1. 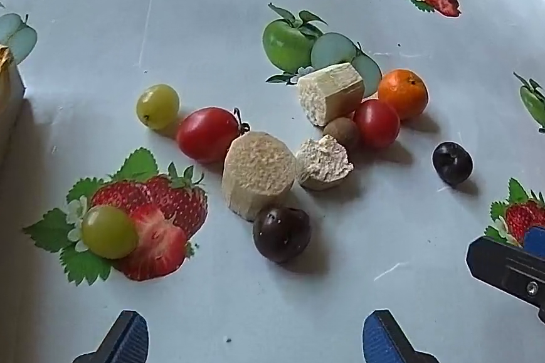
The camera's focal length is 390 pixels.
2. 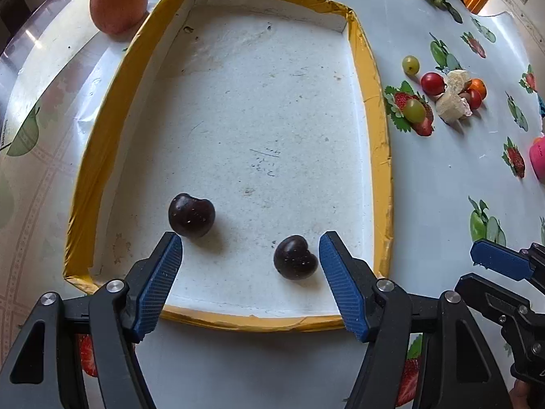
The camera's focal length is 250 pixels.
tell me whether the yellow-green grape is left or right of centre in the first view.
Left.
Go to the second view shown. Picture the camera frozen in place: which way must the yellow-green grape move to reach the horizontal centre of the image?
Left.
